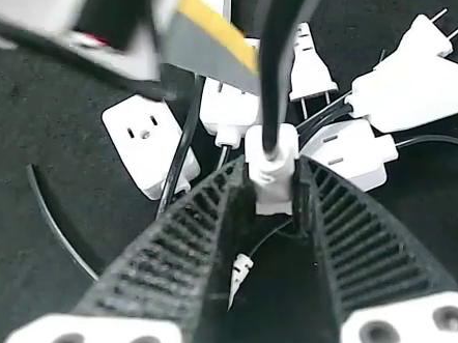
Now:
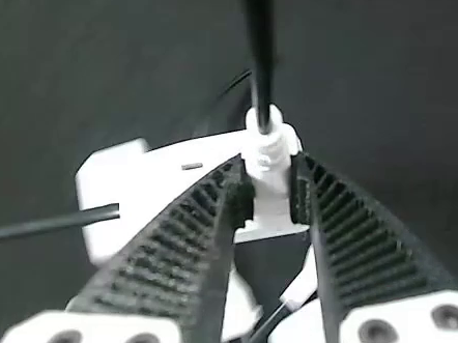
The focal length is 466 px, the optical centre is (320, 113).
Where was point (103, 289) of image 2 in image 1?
on the gripper
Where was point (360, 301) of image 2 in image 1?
on the gripper
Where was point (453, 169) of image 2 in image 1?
out of view
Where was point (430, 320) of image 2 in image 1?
on the gripper
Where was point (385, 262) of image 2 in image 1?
on the gripper
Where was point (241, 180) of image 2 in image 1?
on the gripper
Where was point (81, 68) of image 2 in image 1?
out of view
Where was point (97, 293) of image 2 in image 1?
on the gripper
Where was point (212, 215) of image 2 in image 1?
on the gripper
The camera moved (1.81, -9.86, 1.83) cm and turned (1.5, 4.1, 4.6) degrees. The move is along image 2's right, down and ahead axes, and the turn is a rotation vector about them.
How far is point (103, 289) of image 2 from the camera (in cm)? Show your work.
Match in image 1: it moves with the camera, so can't triangulate
Estimated depth ≈ 8.5 cm
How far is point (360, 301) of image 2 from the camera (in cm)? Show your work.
Match in image 1: it moves with the camera, so can't triangulate
Estimated depth ≈ 8.6 cm
